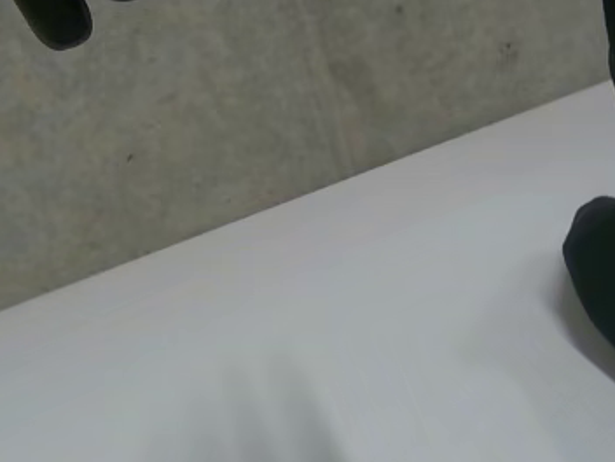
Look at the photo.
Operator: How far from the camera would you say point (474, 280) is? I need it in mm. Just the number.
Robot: 487
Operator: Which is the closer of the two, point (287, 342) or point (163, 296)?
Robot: point (287, 342)
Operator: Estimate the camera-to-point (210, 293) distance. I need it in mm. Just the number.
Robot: 587
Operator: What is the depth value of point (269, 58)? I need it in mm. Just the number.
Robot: 681
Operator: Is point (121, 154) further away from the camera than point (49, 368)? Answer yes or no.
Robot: yes
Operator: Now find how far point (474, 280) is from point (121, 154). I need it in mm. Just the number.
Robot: 371
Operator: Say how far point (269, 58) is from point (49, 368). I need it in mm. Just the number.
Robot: 350
